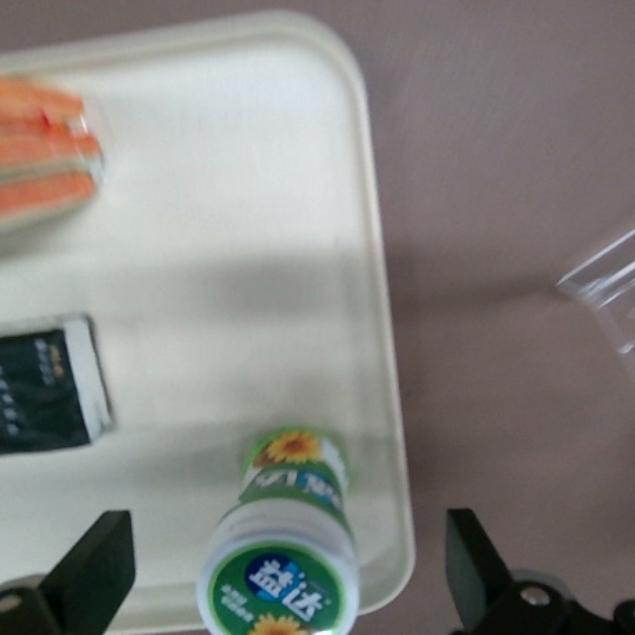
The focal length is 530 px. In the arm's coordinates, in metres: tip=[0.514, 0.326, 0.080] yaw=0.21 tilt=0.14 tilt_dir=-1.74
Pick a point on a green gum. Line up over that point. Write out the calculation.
Green gum: at (282, 566)
Spot straight below the gripper: (317, 396)
Error right in the image ≈ -0.006 m
Error up in the image ≈ -0.024 m
Image right, in the arm's axes = (cos(yaw), sin(yaw)) = (cos(0.21), sin(0.21)) = (0.978, 0.208)
Image up, in the arm's axes = (-sin(yaw), cos(yaw)) = (-0.208, 0.978)
Move = error right * image right + error up * image up = -0.006 * (0.978, 0.208) + (-0.024) * (-0.208, 0.978) = (-0.001, -0.025) m
Goal = tip + move = (0.514, 0.326) + (-0.001, -0.025) = (0.513, 0.301) m
Length of the move = sqrt((-0.001)^2 + (-0.025)^2) = 0.025 m
Already lined up (within 0.02 m)? 0.025 >= 0.02, so no
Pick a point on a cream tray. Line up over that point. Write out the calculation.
Cream tray: at (227, 166)
Spot straight below the gripper: (317, 396)
Error right in the image ≈ -0.034 m
Error up in the image ≈ 0.102 m
Image right, in the arm's axes = (cos(yaw), sin(yaw)) = (cos(0.21), sin(0.21)) = (0.978, 0.208)
Image up, in the arm's axes = (-sin(yaw), cos(yaw)) = (-0.208, 0.978)
Move = error right * image right + error up * image up = -0.034 * (0.978, 0.208) + 0.102 * (-0.208, 0.978) = (-0.054, 0.093) m
Goal = tip + move = (0.514, 0.326) + (-0.054, 0.093) = (0.460, 0.419) m
Length of the move = sqrt((-0.054)^2 + 0.093^2) = 0.108 m
Already lined up (within 0.02 m)? 0.108 >= 0.02, so no
